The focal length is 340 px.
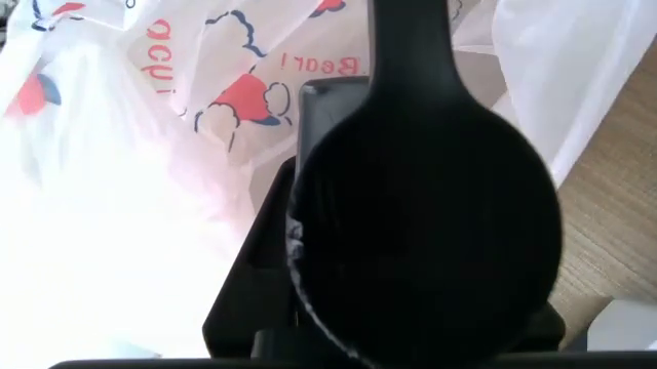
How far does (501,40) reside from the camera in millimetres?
178

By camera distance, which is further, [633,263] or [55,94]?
[633,263]

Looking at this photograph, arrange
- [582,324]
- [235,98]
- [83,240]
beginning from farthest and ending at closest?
[235,98], [582,324], [83,240]

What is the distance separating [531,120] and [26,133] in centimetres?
21.9

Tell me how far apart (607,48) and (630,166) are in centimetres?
12.4

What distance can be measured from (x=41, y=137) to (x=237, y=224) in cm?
12.1

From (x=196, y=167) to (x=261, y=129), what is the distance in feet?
0.25

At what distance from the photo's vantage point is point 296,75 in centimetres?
27.8

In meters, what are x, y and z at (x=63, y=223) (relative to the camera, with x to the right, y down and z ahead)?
(-0.122, 0.019, 0.153)

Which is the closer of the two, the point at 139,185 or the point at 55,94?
the point at 55,94

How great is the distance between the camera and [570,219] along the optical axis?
0.21m

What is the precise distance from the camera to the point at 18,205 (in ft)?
0.46

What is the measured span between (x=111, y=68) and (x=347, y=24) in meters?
0.17

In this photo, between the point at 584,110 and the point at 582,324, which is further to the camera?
the point at 582,324

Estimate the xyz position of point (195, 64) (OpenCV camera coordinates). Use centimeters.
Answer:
(-7.9, -7.0, 19.8)

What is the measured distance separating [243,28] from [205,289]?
0.16m

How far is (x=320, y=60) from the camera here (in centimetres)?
27.5

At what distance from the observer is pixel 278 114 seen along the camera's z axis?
28.5cm

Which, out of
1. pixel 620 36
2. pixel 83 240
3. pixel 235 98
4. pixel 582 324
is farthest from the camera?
pixel 235 98

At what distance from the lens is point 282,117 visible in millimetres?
286

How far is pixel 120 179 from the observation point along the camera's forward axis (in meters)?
0.17

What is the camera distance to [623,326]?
0.539ft

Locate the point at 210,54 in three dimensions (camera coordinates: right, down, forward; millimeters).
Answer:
(-72, -78, 205)
